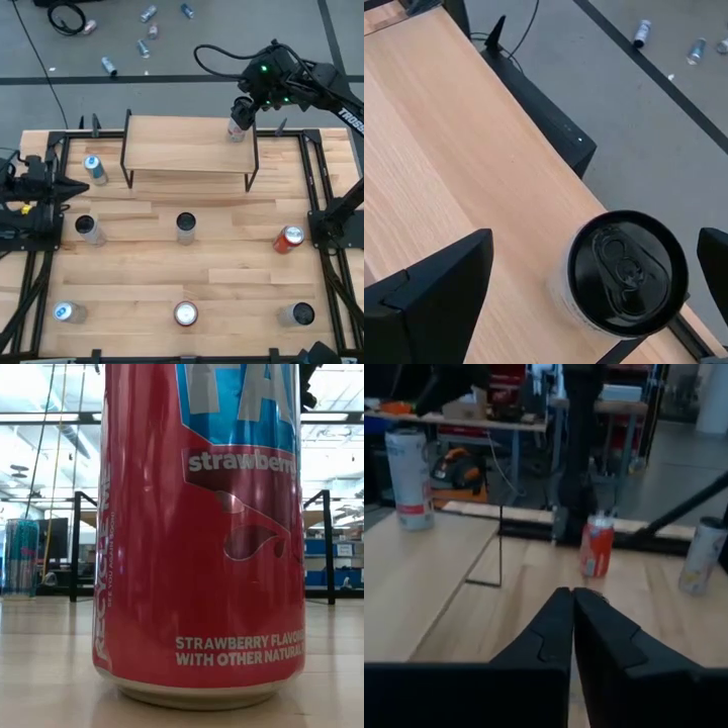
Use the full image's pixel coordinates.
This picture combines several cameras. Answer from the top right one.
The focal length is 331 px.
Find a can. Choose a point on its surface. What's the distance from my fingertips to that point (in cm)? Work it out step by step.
Where the fingertips would meet: pixel (599, 240), depth ≈ 10.9 cm
Can: pixel (629, 272), depth ≈ 14.5 cm
Ahead = object depth - fingertip depth = 14.5 - 10.9 = 3.6 cm
Right of the fingertips ≈ 1.7 cm
Down from the fingertips ≈ 2.0 cm
Total distance = √(ahead² + right² + down²) = √(3.6² + 1.7² + 2.0²) = 4.5 cm
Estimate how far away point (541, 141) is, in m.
0.34
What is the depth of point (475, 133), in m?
0.33
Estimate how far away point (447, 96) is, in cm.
34.1
